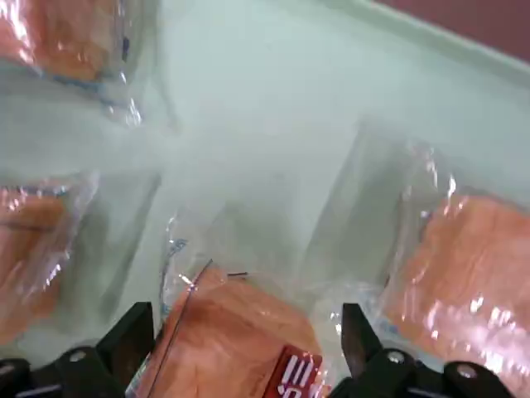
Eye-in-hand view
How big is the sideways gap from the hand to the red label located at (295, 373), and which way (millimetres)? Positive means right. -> 20
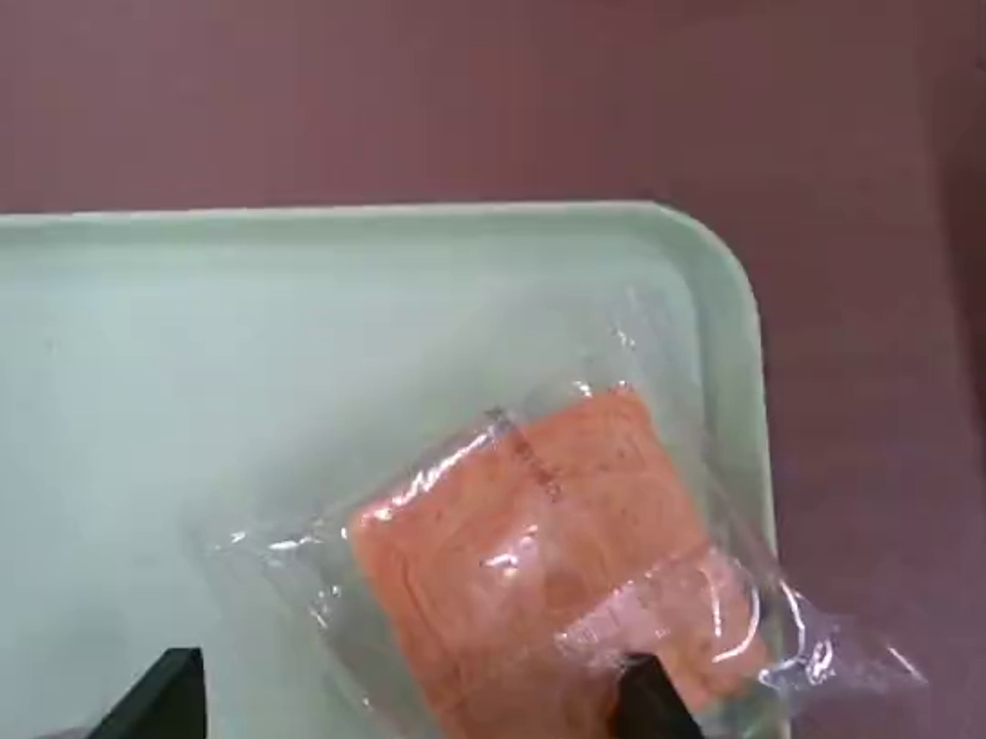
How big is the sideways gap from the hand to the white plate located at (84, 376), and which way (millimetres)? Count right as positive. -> -99
